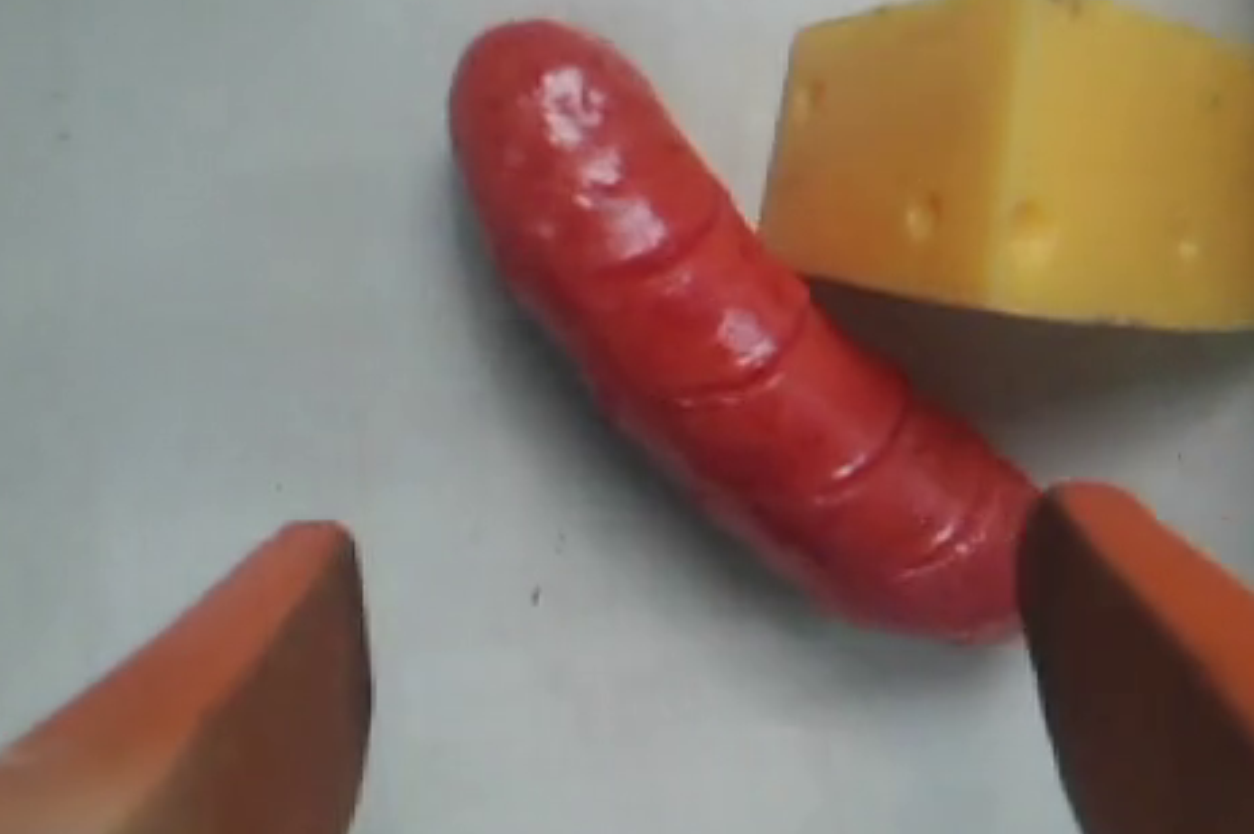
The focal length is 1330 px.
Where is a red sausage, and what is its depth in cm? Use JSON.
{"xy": [716, 369], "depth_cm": 14.9}
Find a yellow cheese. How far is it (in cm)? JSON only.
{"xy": [1054, 152], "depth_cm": 13.9}
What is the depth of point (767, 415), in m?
0.148
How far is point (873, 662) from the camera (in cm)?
17.0
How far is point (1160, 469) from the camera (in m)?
0.173
